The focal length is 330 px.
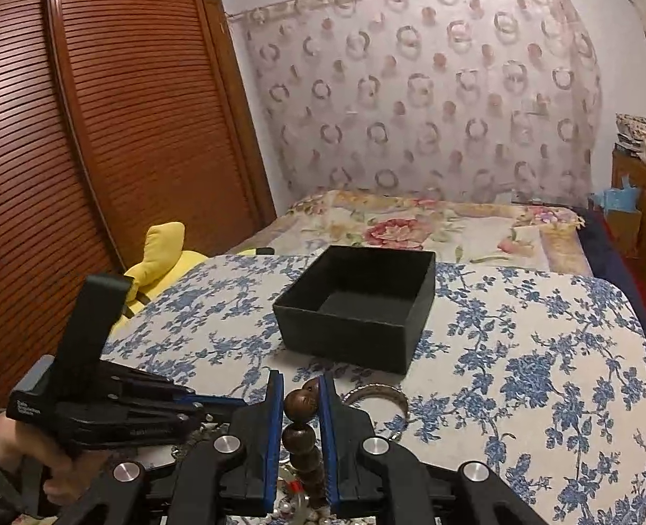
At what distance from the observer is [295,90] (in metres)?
2.07

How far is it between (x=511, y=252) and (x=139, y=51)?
143.6 centimetres

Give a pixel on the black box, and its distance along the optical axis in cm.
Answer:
(358, 305), 37.1 cm

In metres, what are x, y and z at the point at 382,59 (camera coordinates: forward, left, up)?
(1.765, -0.393, 1.303)

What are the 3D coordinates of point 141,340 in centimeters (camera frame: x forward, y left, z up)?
(38.8, 24.8, -10.2)

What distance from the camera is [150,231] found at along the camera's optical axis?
2.286ft

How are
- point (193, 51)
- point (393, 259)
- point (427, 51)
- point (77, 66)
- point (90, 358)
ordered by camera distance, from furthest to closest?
1. point (427, 51)
2. point (193, 51)
3. point (77, 66)
4. point (393, 259)
5. point (90, 358)

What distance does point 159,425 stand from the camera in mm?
161

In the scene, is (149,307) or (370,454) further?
(149,307)

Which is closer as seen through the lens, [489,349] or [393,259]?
[489,349]

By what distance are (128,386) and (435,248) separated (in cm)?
101.7

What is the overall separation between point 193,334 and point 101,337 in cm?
23.9

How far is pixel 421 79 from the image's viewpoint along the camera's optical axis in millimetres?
1740

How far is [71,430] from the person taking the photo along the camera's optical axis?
4.86 inches

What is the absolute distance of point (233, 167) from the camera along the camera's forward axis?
4.461ft

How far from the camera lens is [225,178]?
1.32 metres

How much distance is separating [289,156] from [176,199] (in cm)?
142.5

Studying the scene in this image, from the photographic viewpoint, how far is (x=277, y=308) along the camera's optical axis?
29.6 centimetres
